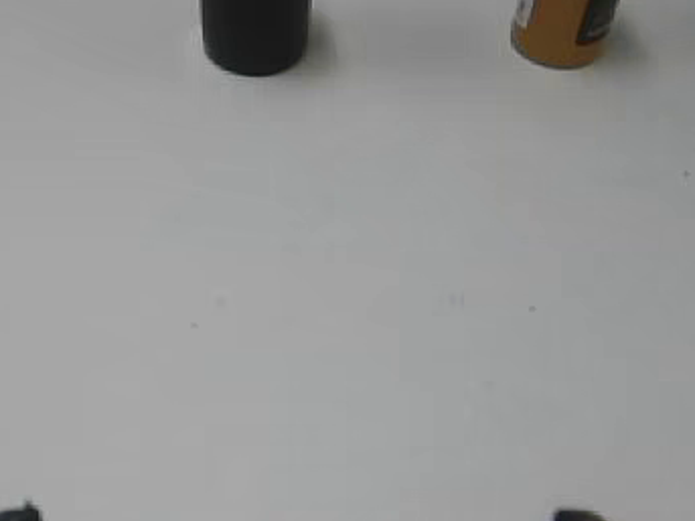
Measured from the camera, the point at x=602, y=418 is 42 centimetres away.
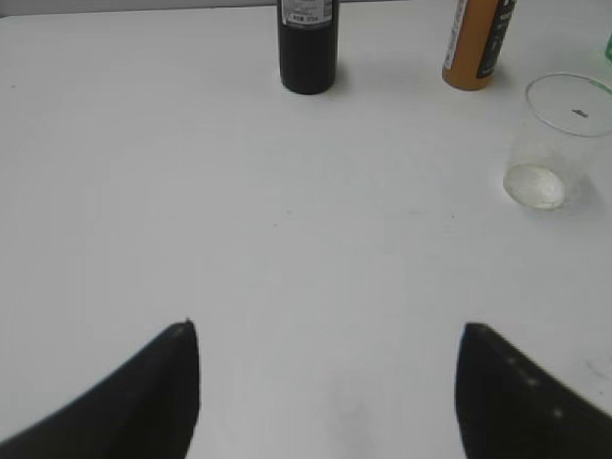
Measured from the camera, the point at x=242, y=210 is 46 centimetres away.
